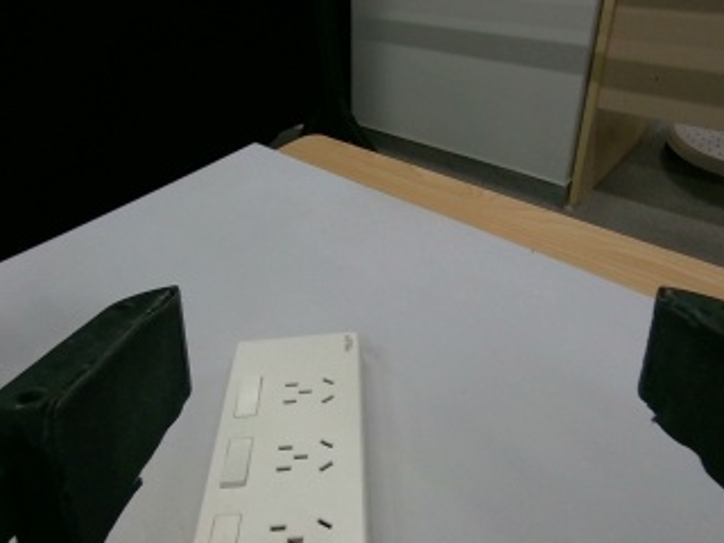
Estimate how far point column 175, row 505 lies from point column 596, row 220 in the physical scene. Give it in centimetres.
149.4 centimetres
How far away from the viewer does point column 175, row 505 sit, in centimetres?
28.0 centimetres
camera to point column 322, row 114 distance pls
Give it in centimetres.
164.6 centimetres
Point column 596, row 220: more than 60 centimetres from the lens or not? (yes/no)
Yes
